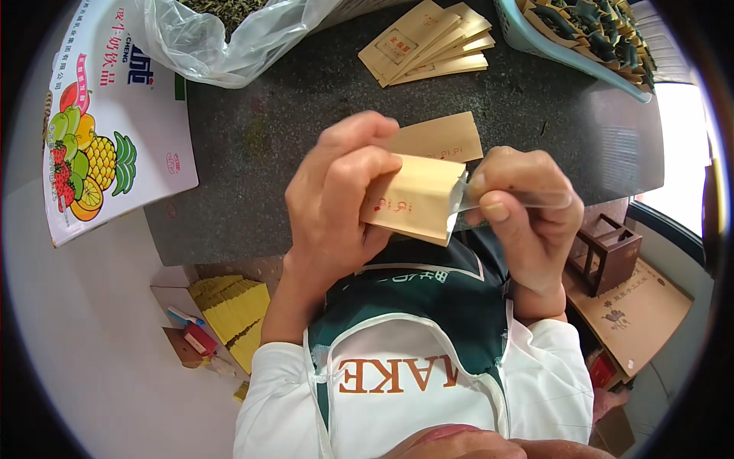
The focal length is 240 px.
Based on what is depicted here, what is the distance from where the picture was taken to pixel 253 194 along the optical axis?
11.17 inches

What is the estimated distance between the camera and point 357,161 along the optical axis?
118mm

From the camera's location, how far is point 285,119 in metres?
0.247

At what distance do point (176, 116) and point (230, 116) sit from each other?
0.096m

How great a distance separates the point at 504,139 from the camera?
0.215 meters

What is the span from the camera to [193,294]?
1183 millimetres

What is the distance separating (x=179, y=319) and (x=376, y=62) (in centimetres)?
150.5

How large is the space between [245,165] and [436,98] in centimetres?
24.5

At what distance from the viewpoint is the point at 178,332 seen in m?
0.879

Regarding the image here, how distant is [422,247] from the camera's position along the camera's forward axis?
0.331m

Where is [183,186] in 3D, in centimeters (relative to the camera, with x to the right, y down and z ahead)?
(-26.0, -4.8, 26.4)

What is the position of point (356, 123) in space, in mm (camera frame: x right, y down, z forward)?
(-4, -56, 129)

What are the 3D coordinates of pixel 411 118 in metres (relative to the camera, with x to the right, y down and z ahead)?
(0.051, -0.107, 0.227)

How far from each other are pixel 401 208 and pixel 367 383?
6.31 inches

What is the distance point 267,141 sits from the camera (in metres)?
0.258

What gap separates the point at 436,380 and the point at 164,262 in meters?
0.558

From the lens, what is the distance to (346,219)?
131mm
